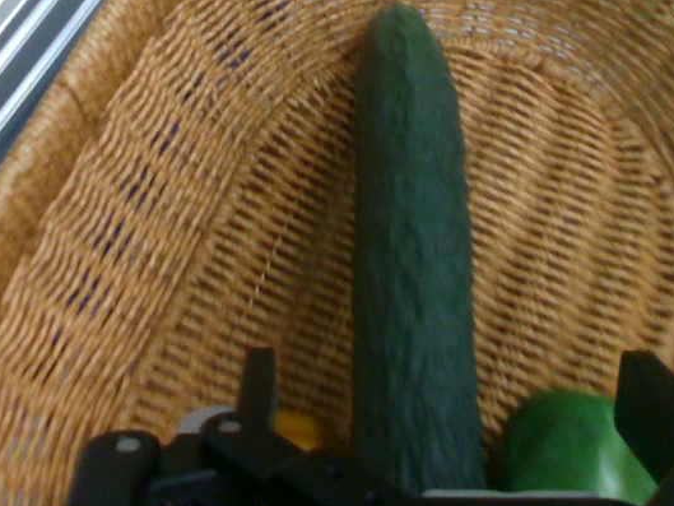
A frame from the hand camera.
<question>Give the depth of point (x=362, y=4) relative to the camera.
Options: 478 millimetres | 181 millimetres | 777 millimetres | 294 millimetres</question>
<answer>294 millimetres</answer>
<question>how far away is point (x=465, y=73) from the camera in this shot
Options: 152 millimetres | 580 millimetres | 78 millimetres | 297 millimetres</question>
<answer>297 millimetres</answer>
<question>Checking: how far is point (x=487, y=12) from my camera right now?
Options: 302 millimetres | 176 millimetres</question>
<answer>302 millimetres</answer>
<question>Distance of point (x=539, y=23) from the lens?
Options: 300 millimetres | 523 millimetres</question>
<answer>300 millimetres</answer>
